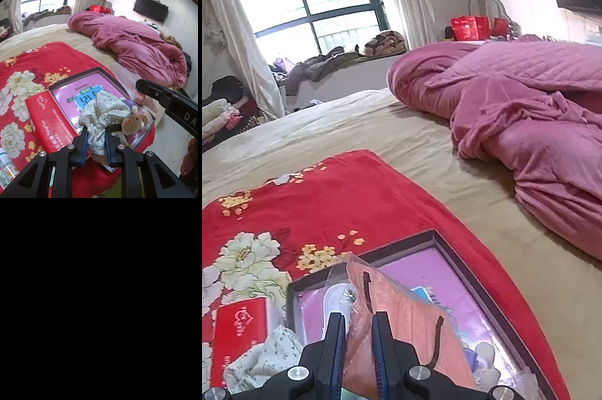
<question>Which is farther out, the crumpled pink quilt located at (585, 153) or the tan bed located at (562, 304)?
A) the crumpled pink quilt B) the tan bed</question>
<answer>A</answer>
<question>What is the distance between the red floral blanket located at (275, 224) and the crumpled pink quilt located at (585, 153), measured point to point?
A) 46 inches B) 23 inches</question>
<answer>B</answer>
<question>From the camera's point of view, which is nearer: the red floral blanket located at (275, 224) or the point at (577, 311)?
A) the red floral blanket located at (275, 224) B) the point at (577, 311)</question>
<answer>B</answer>
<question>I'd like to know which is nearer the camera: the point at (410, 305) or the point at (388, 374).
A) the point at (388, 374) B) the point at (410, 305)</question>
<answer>A</answer>
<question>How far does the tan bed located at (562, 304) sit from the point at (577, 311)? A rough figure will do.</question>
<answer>1 inch.</answer>
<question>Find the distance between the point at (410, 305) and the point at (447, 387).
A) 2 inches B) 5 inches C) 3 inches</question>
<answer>C</answer>
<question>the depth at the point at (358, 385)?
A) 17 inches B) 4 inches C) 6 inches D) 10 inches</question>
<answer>B</answer>
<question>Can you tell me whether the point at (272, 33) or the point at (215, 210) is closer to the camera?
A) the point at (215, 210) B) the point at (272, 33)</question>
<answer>A</answer>
